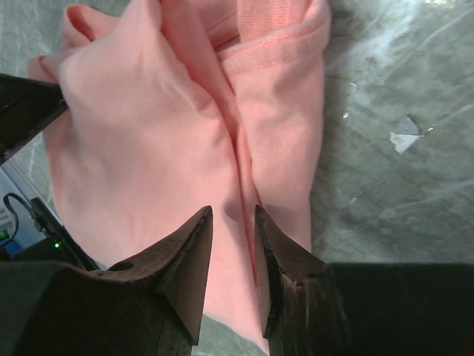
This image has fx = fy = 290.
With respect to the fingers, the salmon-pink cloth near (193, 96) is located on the left.
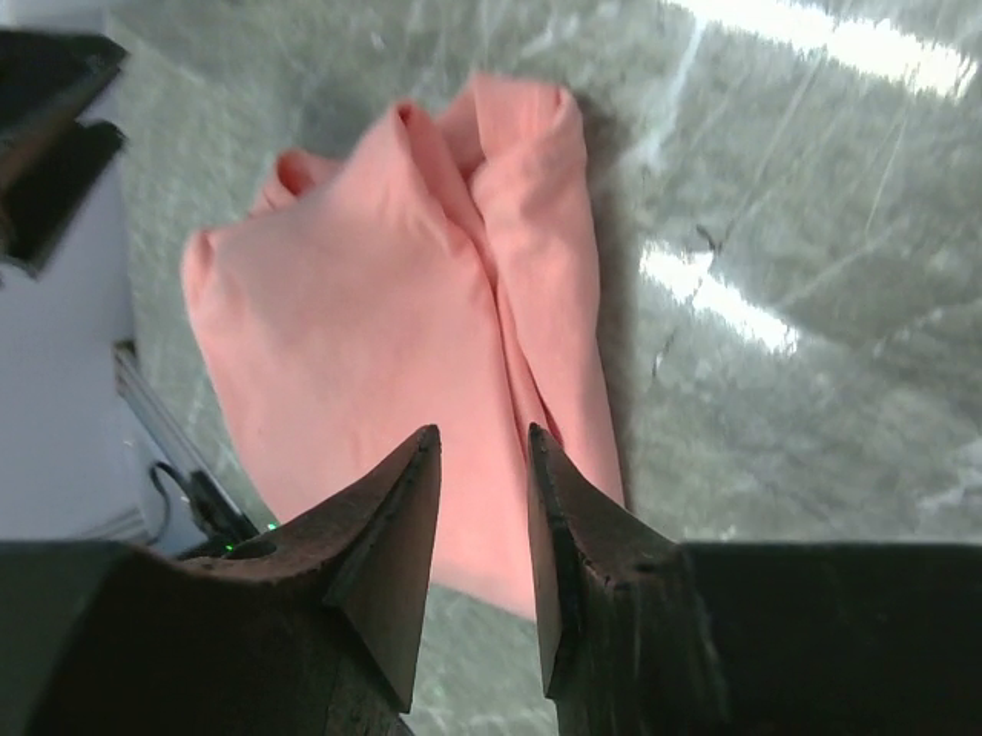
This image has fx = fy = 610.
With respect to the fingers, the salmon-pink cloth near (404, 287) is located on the left.
